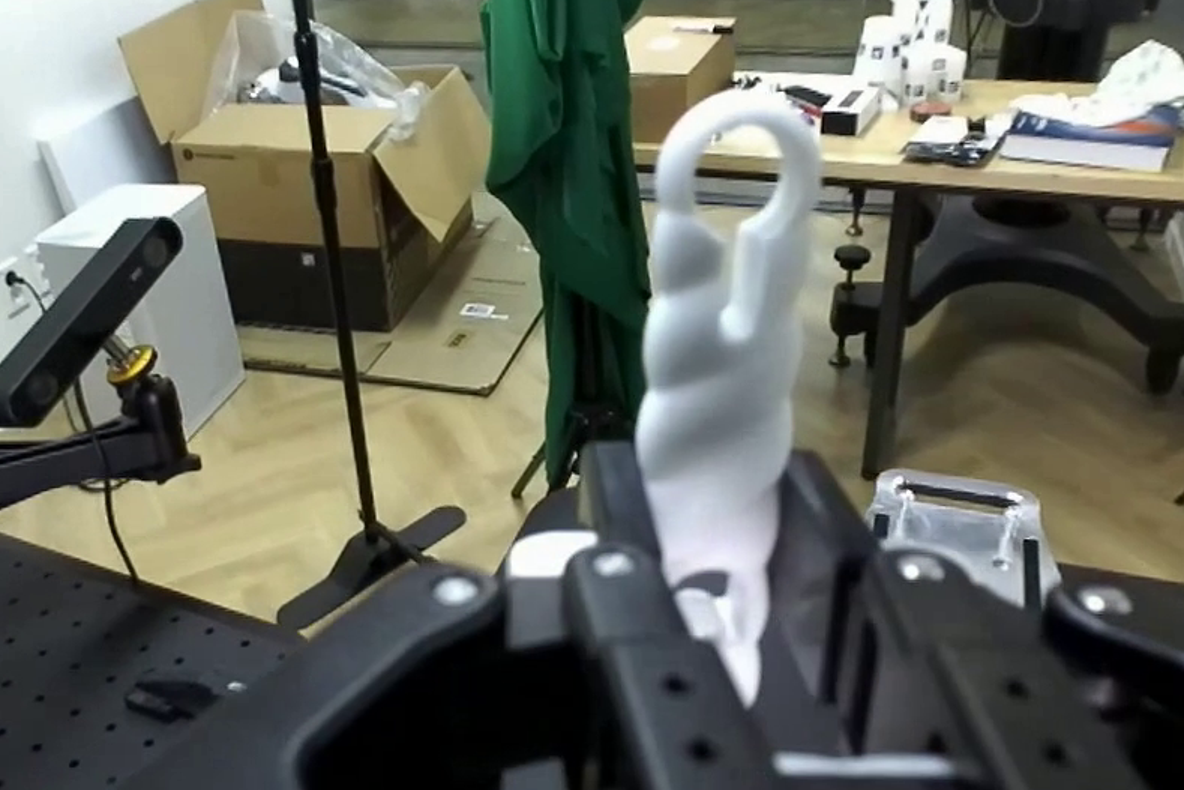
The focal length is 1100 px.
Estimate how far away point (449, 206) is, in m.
2.899
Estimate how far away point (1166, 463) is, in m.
2.199
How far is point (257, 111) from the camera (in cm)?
291.8
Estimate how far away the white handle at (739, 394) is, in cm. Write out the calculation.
Real size ≈ 2.1 cm
Edges: (646, 385), (791, 400)
Apparent size = sqrt((791 - 646)^2 + (400 - 385)^2) = 146 px
Depth = focal length * real size / apparent size = 1100 * 2.1 / 146 = 15.8 cm
